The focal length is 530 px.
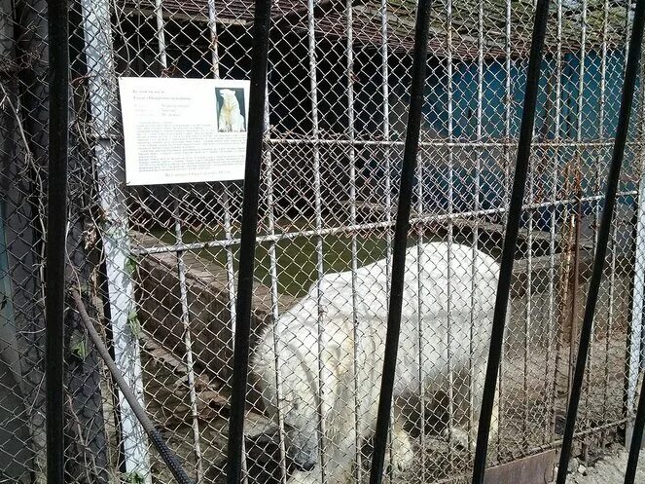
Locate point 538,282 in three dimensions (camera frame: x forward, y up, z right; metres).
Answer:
(5.13, -0.40, 2.12)

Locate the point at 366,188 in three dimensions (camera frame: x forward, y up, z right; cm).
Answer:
(422, 43, 35)

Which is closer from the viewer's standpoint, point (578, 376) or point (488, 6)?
point (578, 376)

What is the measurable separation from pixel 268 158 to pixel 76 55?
1.05 meters

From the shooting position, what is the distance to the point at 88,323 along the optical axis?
2.56 m

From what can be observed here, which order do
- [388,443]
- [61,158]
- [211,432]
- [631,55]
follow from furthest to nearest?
[211,432] → [388,443] → [631,55] → [61,158]

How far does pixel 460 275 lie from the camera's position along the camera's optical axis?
167 inches

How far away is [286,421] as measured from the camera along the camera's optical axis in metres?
3.44

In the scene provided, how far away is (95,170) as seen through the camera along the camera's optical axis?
2632 mm

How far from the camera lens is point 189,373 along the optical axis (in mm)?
2933

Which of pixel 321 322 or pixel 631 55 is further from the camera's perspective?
pixel 321 322

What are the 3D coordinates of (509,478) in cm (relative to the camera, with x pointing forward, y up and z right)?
(390, -177, 140)

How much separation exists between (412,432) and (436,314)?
143 centimetres

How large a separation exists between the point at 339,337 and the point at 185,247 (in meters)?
1.31

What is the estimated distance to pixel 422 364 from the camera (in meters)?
3.95

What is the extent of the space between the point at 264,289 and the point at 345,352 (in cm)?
181

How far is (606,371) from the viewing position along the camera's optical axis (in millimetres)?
4339

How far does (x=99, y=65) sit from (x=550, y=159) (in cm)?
321

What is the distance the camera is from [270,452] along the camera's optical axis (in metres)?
4.41

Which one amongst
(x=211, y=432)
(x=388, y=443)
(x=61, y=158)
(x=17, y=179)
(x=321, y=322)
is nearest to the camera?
(x=61, y=158)

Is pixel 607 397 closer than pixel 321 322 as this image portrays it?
No

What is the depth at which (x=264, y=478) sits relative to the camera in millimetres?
4158

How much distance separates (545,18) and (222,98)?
2131 mm
